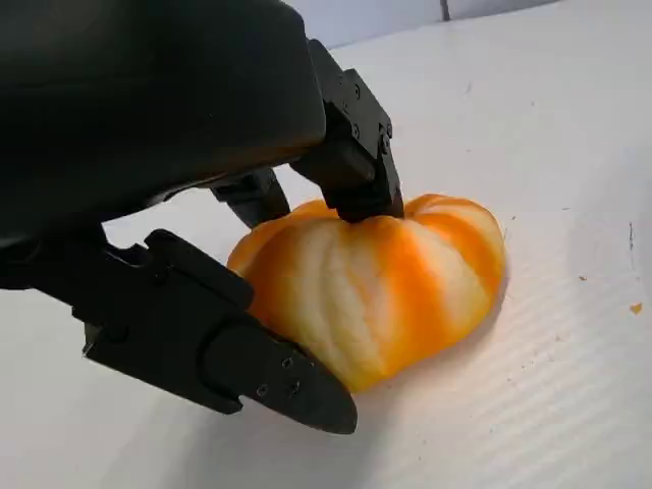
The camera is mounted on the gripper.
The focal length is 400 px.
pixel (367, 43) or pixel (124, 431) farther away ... pixel (367, 43)
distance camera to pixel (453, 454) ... 4.7 inches
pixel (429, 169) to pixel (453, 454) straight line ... 6.3 inches
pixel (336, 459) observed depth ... 5.1 inches
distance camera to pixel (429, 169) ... 9.3 inches
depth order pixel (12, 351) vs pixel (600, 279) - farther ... pixel (12, 351)
